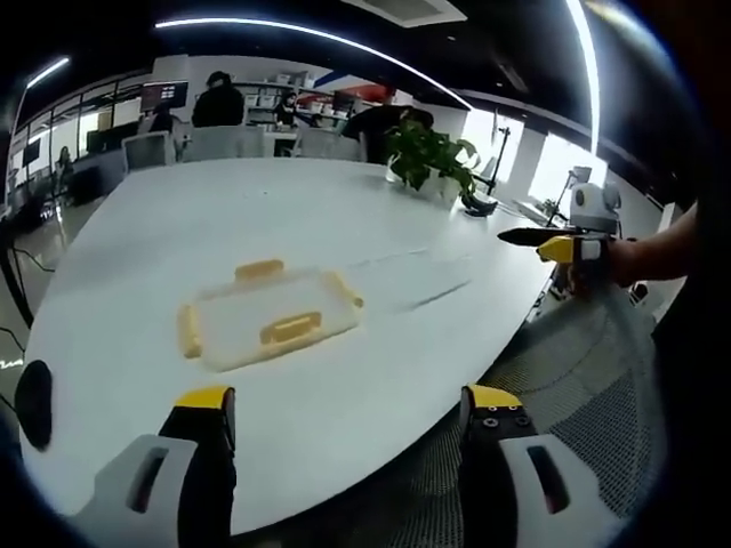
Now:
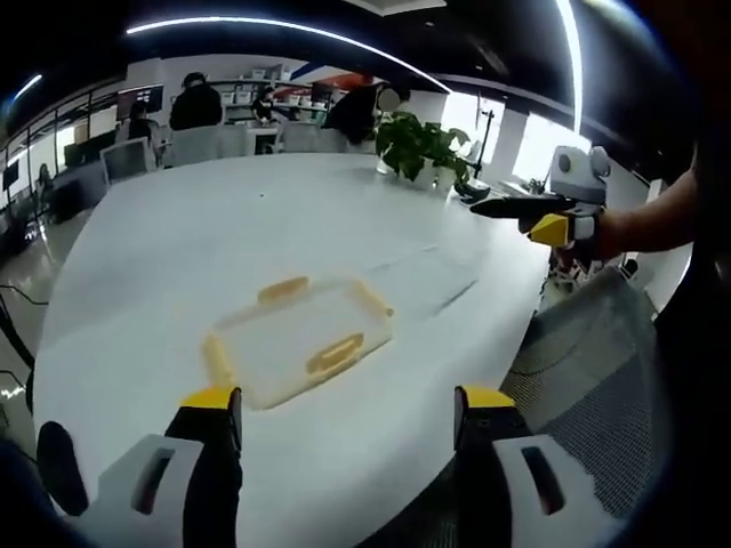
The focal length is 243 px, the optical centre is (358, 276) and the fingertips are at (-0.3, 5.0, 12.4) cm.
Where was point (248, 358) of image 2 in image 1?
[216, 326]
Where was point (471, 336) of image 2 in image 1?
[446, 336]
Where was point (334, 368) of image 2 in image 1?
[288, 342]
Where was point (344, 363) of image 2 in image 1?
[300, 340]
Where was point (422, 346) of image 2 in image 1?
[387, 337]
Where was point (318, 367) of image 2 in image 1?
[271, 338]
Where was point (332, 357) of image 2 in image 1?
[286, 330]
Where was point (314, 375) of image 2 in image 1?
[268, 346]
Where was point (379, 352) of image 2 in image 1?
[342, 337]
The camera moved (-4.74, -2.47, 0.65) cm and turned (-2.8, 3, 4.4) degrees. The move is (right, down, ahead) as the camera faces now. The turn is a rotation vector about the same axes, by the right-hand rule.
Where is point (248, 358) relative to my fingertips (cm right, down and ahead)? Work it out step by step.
Same point in image 1: (216, 326)
Lens distortion: too large to triangulate
Estimated depth ≈ 20.1 cm
Right of the camera ≈ -10.2 cm
Down from the camera ≈ 7.6 cm
From the fingertips = (right, down, depth) - fingertips = (-10.2, 7.6, 20.1) - (-0.3, 5.0, 12.4) = (-9.9, 2.6, 7.7) cm
Would the fingertips close on that exact spot? no
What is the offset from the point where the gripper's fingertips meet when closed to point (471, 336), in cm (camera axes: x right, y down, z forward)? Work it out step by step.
Same point in image 1: (446, 336)
Lens distortion: too large to triangulate
Estimated depth ≈ 27.8 cm
Right of the camera ≈ 14.4 cm
Down from the camera ≈ 7.6 cm
From the fingertips = (right, down, depth) - fingertips = (14.4, 7.6, 27.8) - (-0.3, 5.0, 12.4) = (14.7, 2.6, 15.4) cm
Would the fingertips close on that exact spot? no
